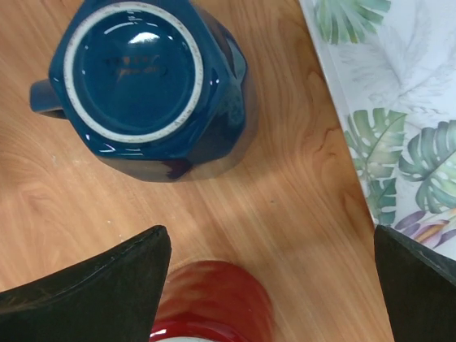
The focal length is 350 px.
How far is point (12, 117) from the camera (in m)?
0.22
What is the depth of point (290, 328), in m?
0.24
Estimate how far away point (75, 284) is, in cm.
8.4
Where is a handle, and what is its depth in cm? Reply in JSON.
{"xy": [45, 106], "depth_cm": 16.7}
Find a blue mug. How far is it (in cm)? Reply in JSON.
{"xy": [149, 85], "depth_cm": 11.8}
